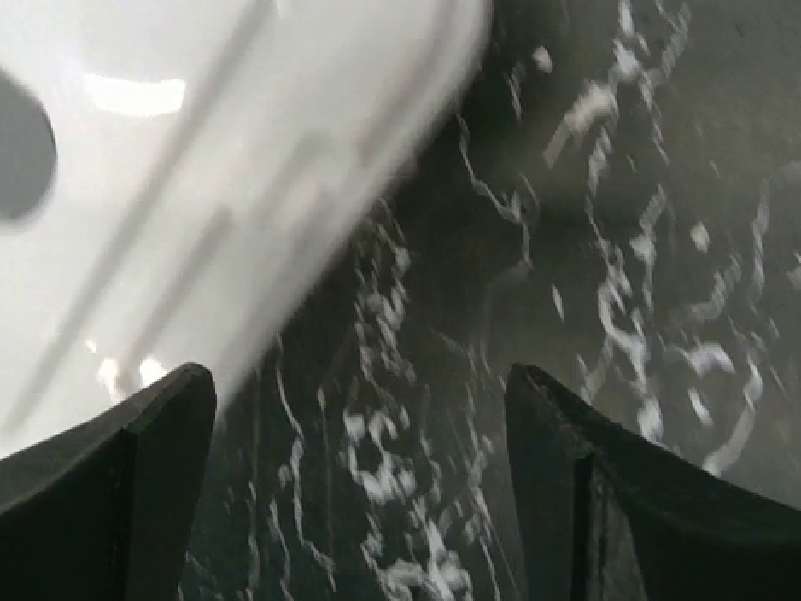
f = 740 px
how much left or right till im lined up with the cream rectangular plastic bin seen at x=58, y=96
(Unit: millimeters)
67 mm left, roughly.
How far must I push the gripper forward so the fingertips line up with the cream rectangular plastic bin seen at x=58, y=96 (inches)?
The cream rectangular plastic bin seen at x=58, y=96 is 2.4 in ahead.
